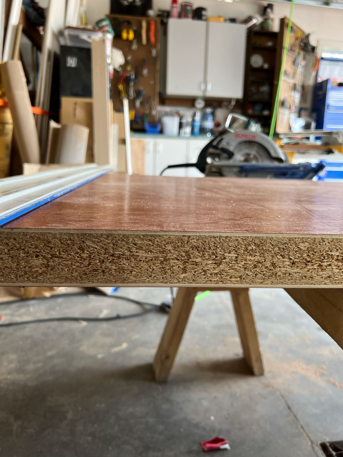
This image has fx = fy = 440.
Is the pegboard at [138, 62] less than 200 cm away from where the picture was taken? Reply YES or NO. NO
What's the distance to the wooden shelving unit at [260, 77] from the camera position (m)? Roughly 4.510 m
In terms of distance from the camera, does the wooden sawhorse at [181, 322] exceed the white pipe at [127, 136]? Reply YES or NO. NO
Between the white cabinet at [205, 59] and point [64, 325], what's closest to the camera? Point [64, 325]
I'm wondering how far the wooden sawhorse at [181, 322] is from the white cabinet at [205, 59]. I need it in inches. Roughly 123.9 in
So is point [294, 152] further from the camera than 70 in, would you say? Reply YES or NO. YES
